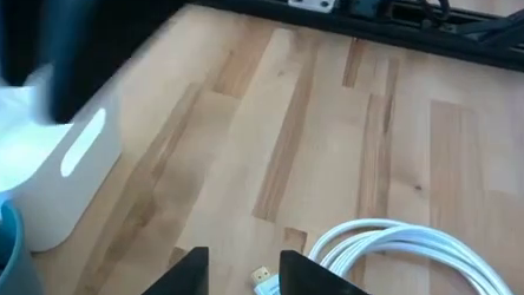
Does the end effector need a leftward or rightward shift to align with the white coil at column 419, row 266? That's right.
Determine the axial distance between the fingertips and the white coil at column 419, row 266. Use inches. Around 5.5 in to go.
